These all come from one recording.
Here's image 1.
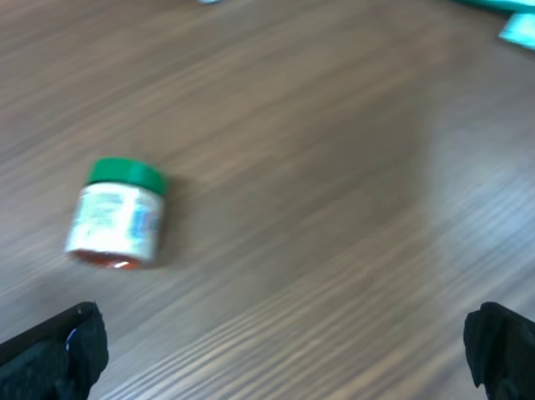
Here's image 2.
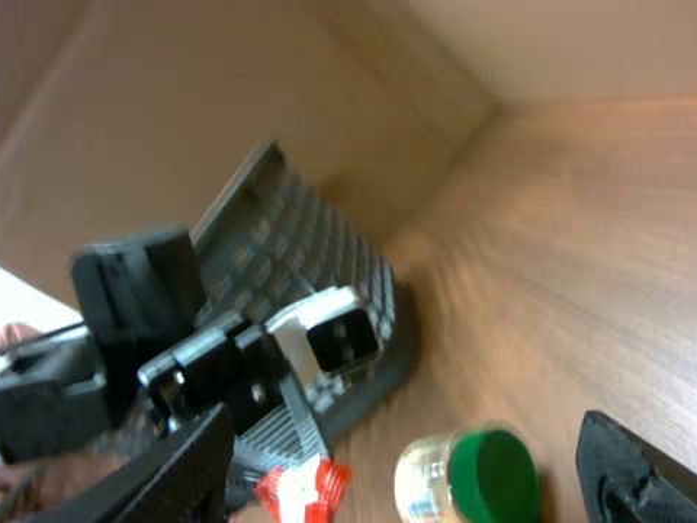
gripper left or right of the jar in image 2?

Left

